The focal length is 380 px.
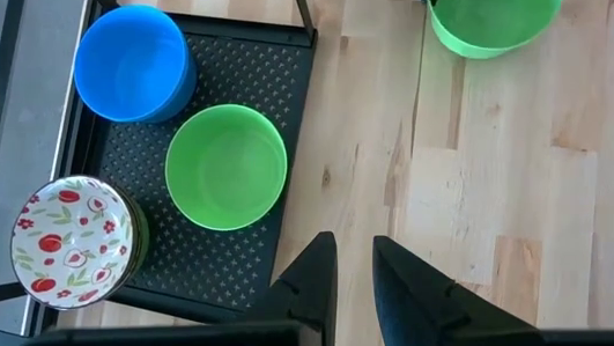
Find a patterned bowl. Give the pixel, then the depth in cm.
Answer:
[72,240], 38.7 cm

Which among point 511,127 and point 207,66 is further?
point 207,66

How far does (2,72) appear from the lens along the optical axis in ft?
4.92

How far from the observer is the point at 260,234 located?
38.6cm

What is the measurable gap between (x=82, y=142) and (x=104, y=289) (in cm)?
17.7

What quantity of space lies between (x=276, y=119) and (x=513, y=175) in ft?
0.80

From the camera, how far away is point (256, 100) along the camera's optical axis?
40.7 cm

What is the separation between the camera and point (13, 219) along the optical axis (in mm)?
1405

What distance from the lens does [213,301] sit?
38.7 cm

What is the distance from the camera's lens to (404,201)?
0.37 meters

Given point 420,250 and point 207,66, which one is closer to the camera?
point 420,250

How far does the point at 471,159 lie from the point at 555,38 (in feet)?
0.49

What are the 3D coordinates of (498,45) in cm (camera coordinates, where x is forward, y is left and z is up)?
(37.2, -19.4, 12.8)

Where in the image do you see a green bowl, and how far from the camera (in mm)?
[226, 166], 394 mm

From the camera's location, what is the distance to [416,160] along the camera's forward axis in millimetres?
373

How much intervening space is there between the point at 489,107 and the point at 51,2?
5.678ft

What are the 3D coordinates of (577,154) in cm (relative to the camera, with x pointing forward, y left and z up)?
(34.8, -26.1, 1.8)

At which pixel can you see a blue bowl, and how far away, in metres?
(133,63), 0.422 metres

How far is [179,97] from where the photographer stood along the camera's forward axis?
1.253ft
